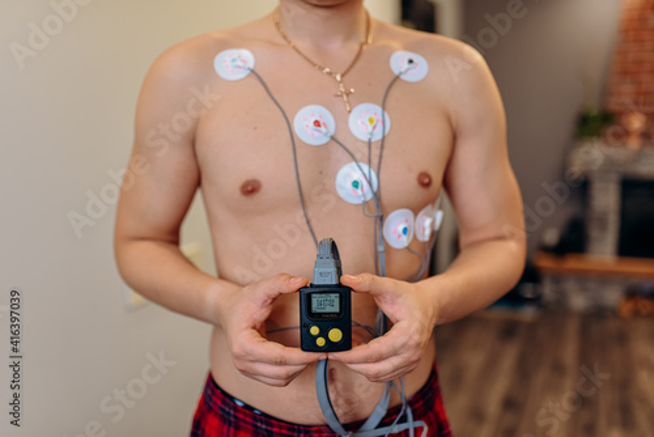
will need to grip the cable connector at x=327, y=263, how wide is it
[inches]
1.0

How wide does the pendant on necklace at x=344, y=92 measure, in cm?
2.6

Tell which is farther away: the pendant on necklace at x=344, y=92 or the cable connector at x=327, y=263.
pendant on necklace

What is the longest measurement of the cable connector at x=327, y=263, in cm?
4.8

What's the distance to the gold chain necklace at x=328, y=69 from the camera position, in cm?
120.6

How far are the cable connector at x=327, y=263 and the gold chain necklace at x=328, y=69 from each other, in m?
0.321

